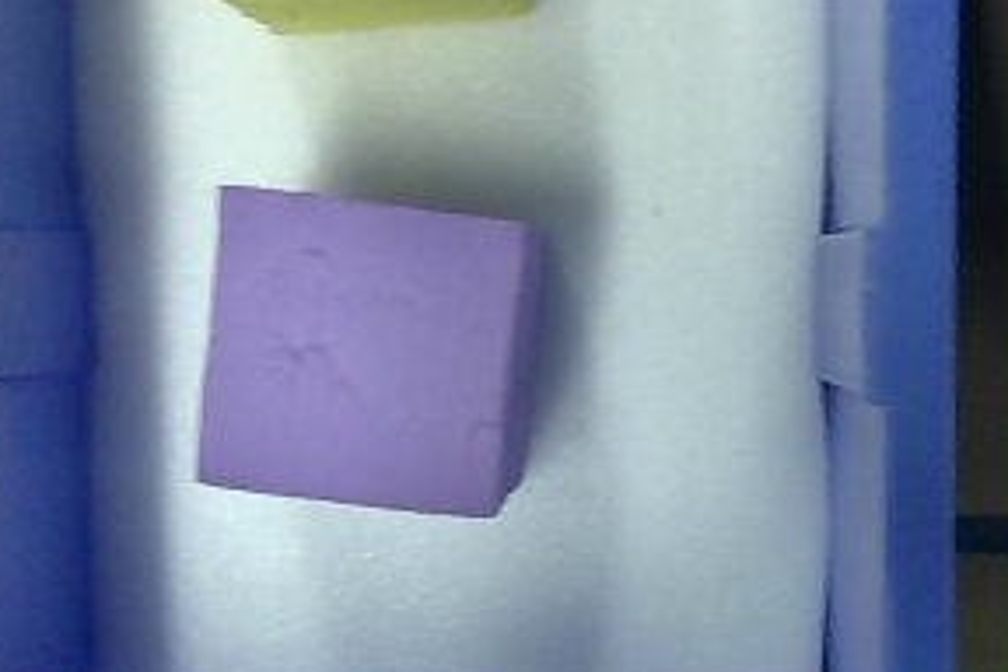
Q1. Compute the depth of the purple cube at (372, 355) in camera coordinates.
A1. 316 millimetres

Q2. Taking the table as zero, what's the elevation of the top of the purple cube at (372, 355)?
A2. 92 millimetres

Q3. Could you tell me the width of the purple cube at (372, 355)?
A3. 62 millimetres

